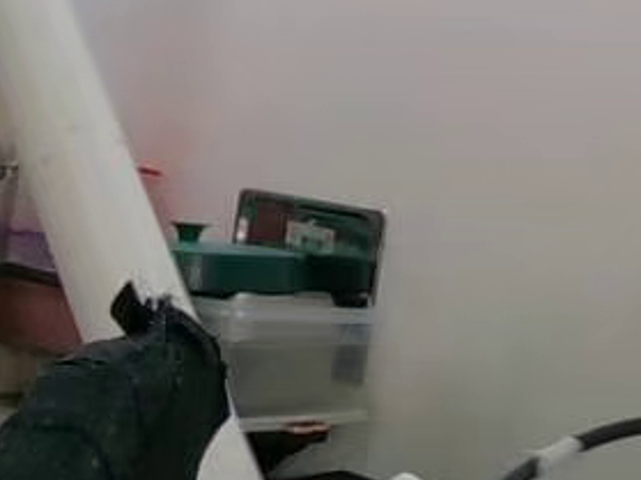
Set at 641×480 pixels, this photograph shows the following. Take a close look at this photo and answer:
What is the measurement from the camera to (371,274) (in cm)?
121.1

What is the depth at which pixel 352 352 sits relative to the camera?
1.155m

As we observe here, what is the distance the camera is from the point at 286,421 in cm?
105.0

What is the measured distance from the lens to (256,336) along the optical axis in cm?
103.9

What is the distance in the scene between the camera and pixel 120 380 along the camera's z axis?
0.278 ft

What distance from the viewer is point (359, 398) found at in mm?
1173
